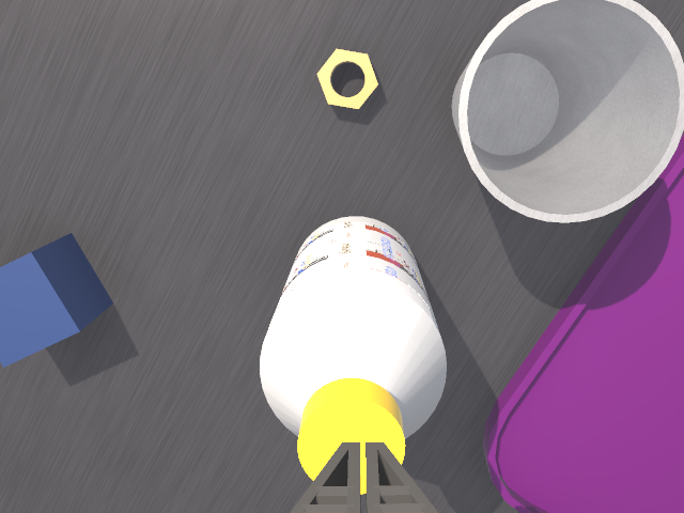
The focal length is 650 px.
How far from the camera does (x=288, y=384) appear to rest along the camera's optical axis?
210 millimetres

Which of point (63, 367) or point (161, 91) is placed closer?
point (161, 91)

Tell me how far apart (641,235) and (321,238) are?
0.552 ft

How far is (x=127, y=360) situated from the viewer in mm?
360

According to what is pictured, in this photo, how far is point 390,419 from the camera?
0.177 meters

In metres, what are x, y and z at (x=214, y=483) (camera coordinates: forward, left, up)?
(0.378, 0.074, -0.132)

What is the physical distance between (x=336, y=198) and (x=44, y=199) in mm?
151

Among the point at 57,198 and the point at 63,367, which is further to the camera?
the point at 63,367

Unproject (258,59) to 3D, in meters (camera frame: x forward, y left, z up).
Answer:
(0.319, 0.041, 0.097)

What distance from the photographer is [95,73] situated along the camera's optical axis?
323mm

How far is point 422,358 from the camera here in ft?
0.700

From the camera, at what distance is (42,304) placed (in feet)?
1.008

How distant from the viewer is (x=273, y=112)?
0.325 meters

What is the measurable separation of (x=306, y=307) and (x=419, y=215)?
13.4cm

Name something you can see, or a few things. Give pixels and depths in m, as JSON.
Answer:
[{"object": "cup", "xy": [572, 107], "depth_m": 0.301}, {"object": "bottle", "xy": [353, 344], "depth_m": 0.202}, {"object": "cube", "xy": [35, 300], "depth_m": 0.307}, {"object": "tray", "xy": [680, 340], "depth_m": 0.345}, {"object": "nut", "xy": [328, 72], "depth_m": 0.306}]

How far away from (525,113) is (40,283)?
246mm

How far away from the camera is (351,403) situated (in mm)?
176

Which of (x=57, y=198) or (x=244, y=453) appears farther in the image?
(x=244, y=453)
